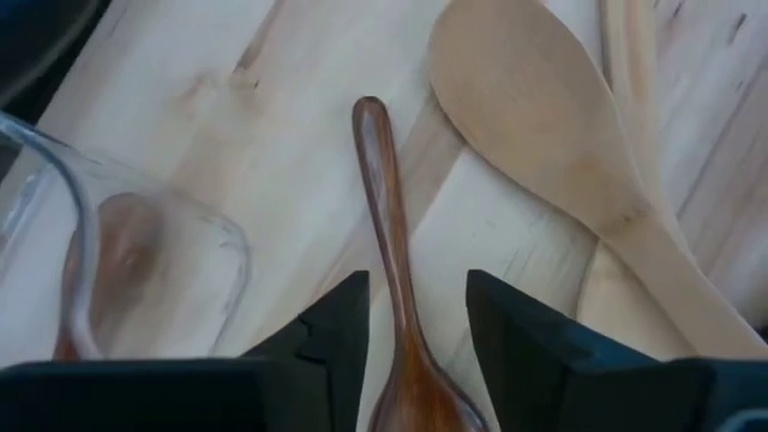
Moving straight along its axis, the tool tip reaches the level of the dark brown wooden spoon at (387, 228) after 72 millimetres.
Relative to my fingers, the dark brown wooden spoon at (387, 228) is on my left.
